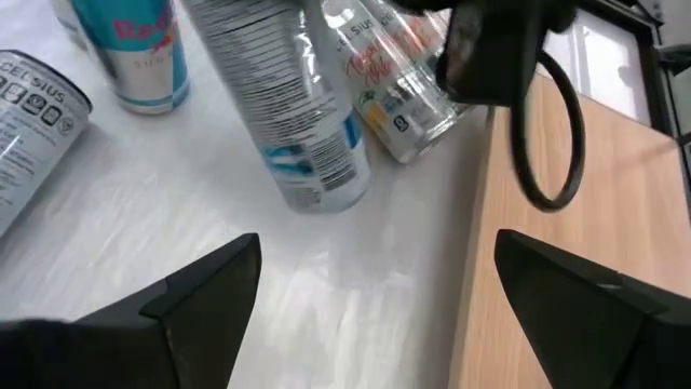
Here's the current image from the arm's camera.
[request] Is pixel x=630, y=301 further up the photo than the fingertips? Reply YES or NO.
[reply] NO
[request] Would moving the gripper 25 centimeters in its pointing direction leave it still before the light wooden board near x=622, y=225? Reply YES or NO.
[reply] NO
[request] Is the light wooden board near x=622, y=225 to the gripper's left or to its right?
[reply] right
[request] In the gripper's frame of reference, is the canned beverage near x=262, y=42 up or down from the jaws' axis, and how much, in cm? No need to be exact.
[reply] up 6 centimeters
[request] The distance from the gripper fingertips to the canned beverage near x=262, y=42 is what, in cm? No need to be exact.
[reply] 10 centimeters
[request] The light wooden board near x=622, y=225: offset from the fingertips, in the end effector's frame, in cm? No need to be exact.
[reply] right 21 centimeters / down 7 centimeters / forward 15 centimeters
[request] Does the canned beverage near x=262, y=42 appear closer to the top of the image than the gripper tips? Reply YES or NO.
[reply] YES
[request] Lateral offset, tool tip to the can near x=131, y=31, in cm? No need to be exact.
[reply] left 12 centimeters
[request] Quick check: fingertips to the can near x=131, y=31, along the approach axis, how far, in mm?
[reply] 106 millimeters
